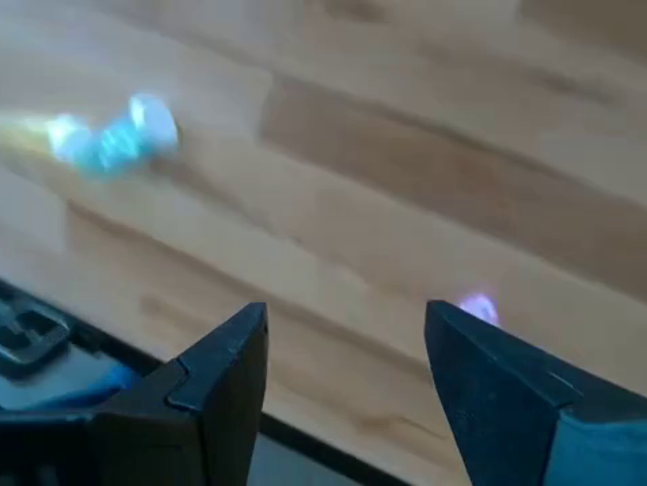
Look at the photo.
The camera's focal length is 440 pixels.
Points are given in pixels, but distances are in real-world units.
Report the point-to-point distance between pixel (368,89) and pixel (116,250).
20.4 centimetres
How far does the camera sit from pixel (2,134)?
29.7 centimetres
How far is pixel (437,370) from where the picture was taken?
10.0 centimetres
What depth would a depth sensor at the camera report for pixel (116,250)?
30.4 centimetres
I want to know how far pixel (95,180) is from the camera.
28.9 centimetres
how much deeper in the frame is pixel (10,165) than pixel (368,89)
7.7 centimetres
